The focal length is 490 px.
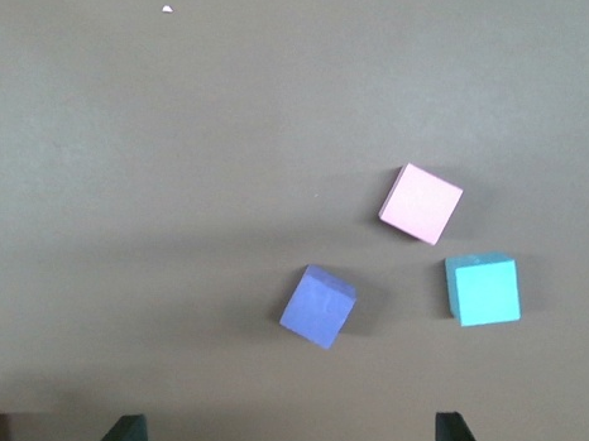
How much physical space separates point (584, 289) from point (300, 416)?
35.4 cm

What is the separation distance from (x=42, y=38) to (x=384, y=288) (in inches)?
18.58

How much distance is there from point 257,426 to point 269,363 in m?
0.082

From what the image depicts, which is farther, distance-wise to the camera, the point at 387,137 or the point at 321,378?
the point at 321,378

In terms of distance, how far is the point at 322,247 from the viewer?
0.547m

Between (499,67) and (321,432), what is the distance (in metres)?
0.457

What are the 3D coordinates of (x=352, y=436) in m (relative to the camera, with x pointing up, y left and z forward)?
(-0.257, -0.068, 0.567)

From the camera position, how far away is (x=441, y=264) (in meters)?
0.532

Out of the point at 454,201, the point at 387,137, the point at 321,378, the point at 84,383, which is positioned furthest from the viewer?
the point at 84,383

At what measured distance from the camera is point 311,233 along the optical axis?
0.547 metres

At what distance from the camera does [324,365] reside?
22.12 inches

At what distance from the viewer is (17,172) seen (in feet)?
1.921

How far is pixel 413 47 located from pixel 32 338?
0.558m

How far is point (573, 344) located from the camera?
20.52 inches

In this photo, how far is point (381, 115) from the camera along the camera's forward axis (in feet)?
1.718

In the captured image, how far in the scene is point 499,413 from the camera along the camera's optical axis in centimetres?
54.1

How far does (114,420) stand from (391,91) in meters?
0.509

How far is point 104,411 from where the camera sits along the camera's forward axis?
0.604 metres

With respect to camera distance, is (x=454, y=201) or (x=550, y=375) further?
(x=550, y=375)

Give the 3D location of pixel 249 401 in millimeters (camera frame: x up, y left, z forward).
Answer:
(-216, 53, 578)

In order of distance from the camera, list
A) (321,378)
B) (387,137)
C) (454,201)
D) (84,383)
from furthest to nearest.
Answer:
1. (84,383)
2. (321,378)
3. (387,137)
4. (454,201)

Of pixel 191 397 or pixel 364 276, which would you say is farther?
pixel 191 397

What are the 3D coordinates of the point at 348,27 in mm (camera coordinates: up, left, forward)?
(203, -57, 519)
